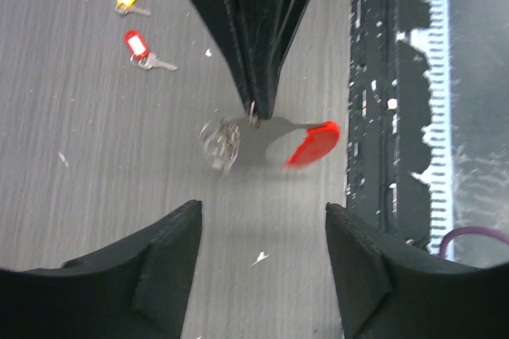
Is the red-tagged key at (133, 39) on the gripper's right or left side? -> left
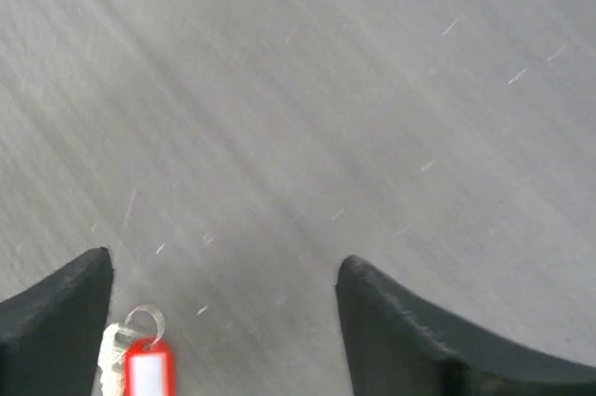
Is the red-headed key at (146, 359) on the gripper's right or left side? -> left
